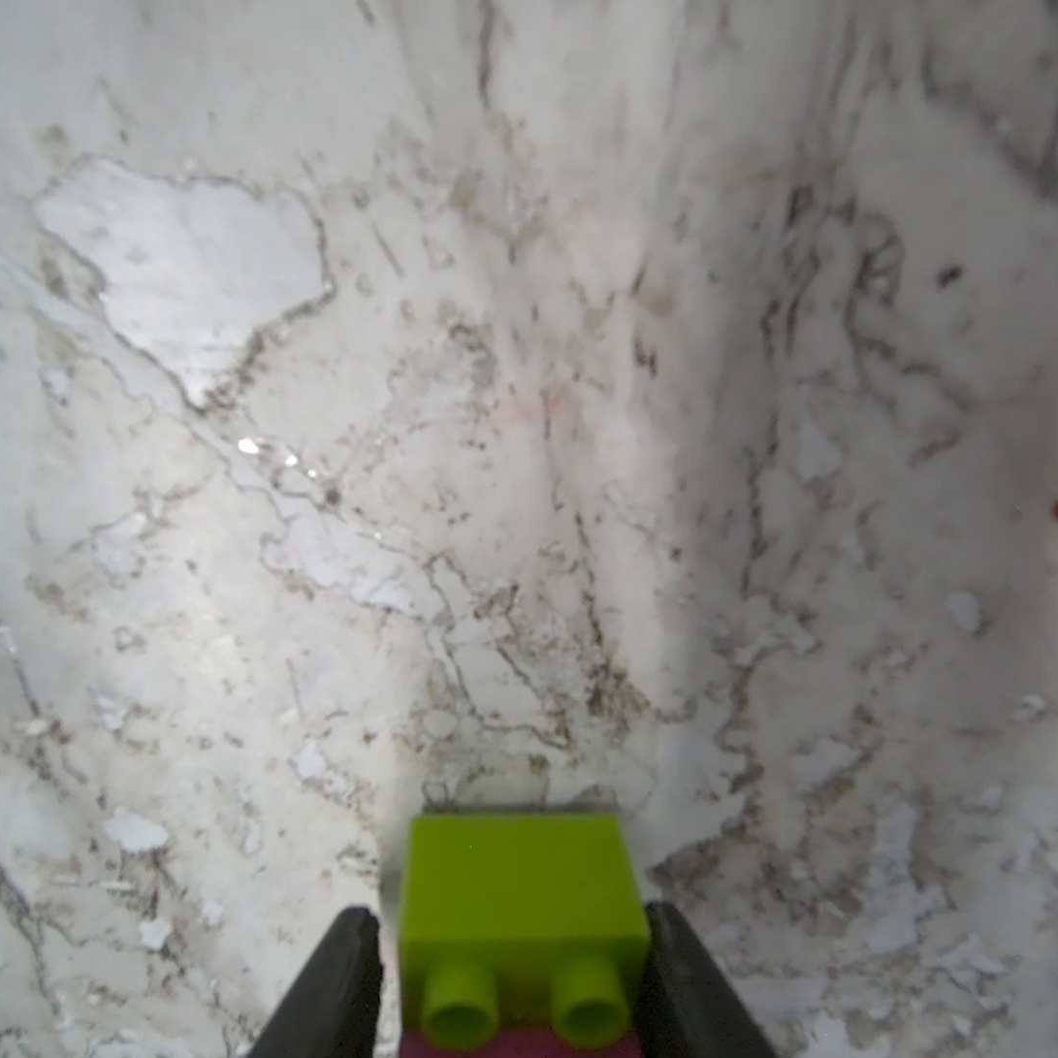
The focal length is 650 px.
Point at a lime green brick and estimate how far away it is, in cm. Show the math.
Location: (521, 903)
Opposite edges: (400, 932), (648, 930)
Size in pixels = sqrt((648 - 400)**2 + (932 - 930)**2) = 248 px
Real size ~ 3.1 cm
Depth = focal length * real size / size in pixels = 650 * 3.1 / 248 = 8.1 cm
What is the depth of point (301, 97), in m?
0.070
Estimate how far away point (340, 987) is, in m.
0.079
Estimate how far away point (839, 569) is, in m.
0.091
